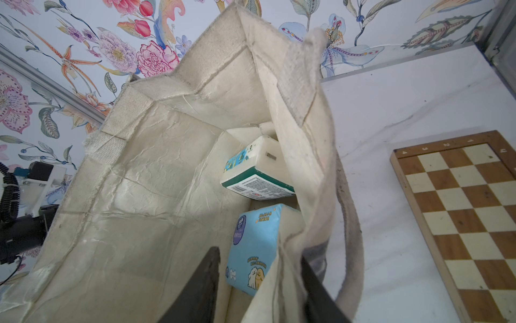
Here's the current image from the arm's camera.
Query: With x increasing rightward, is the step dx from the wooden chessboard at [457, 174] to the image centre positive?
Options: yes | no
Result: no
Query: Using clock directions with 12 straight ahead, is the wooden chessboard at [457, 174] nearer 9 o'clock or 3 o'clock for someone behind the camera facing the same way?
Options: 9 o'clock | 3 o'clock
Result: 3 o'clock
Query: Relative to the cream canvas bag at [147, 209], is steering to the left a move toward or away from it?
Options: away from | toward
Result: toward
